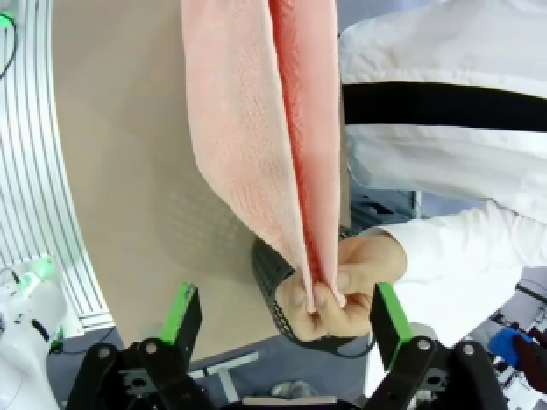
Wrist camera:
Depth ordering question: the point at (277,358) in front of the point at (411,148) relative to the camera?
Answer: No
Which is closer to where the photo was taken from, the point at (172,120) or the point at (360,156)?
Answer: point at (172,120)
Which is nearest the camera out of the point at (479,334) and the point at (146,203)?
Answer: point at (146,203)
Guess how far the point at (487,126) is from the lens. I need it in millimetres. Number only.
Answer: 381
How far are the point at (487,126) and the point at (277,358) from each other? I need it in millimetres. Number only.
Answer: 1939
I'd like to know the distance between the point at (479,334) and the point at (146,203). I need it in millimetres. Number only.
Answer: 2818
